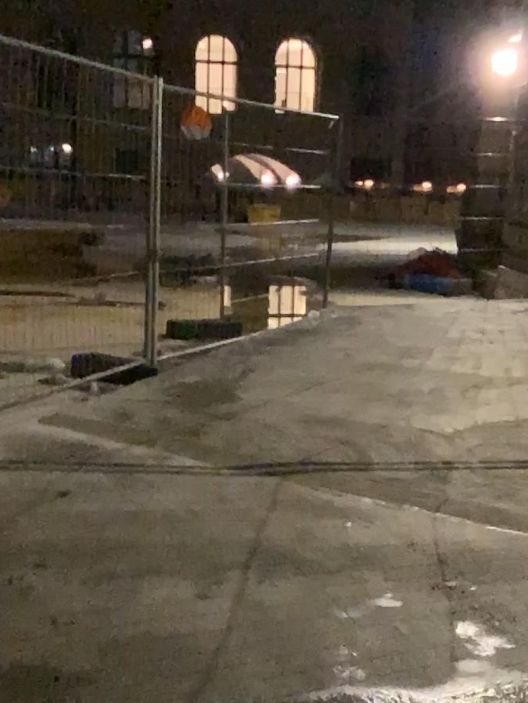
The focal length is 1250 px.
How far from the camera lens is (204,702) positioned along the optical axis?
3204 mm

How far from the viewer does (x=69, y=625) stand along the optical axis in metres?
3.69

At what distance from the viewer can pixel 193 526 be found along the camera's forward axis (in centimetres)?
480

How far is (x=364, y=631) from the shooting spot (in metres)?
3.79
